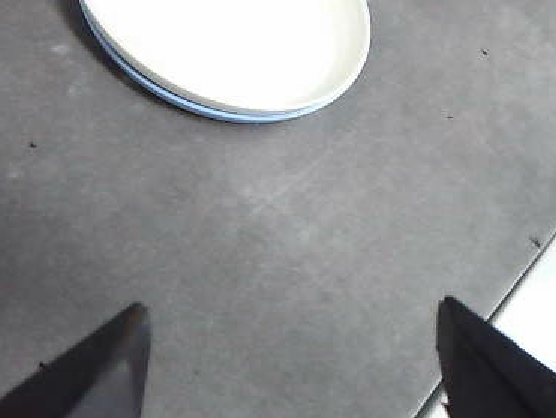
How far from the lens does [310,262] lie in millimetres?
410

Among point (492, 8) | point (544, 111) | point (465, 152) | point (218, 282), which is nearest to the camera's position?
point (218, 282)

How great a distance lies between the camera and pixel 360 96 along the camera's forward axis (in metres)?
0.478

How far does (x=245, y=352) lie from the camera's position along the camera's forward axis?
1.233 feet

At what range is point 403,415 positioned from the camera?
15.35 inches

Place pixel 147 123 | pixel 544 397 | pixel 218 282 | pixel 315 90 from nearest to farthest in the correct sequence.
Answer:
pixel 544 397
pixel 218 282
pixel 147 123
pixel 315 90

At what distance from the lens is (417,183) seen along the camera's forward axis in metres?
0.460

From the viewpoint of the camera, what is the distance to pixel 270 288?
0.396 meters

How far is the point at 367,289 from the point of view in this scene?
0.415 m

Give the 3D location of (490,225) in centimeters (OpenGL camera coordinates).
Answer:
(14.5, -1.1, -46.4)

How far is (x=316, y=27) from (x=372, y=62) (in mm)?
49

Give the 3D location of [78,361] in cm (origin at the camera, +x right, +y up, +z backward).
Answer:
(-2.8, -2.2, -10.1)

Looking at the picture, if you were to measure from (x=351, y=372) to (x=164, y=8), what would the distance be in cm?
26.1

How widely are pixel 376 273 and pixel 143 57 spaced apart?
19.8 centimetres

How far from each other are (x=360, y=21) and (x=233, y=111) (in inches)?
5.00

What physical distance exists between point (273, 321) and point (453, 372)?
0.281 m

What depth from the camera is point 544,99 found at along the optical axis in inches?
20.97

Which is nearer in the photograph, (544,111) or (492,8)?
(544,111)

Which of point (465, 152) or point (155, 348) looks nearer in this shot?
point (155, 348)

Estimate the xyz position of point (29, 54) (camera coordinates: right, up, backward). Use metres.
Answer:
(-0.149, 0.093, -0.407)

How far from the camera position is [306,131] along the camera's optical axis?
450mm

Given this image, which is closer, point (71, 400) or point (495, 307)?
point (71, 400)

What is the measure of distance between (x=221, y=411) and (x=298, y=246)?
0.105 meters
